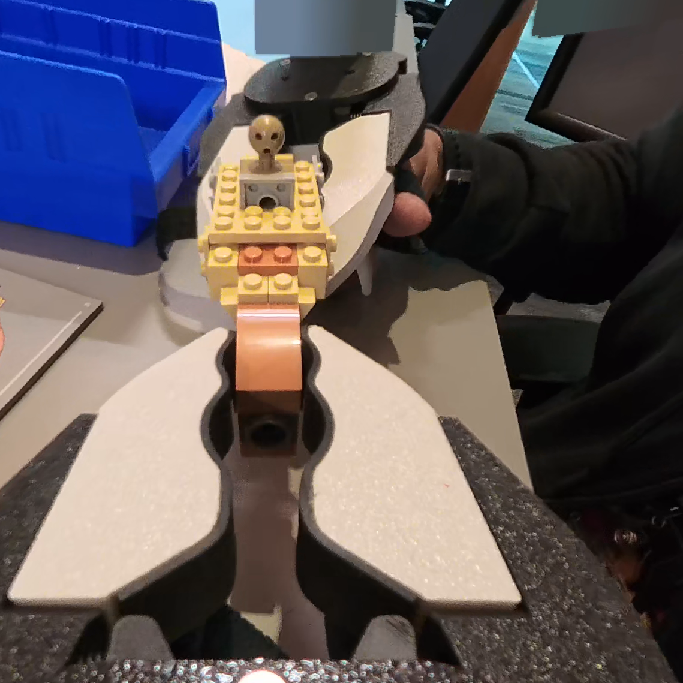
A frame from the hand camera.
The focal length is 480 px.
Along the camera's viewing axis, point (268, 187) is 5.4 in out.
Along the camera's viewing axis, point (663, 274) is 11.1 in out.
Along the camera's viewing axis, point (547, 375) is 18.4 in out.
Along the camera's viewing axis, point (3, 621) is 2.0 in out.
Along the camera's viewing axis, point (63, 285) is 10.2 in out.
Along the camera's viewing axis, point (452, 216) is 12.3 in out.
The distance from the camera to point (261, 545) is 7.2 in.
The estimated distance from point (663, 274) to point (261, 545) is 9.7 in.
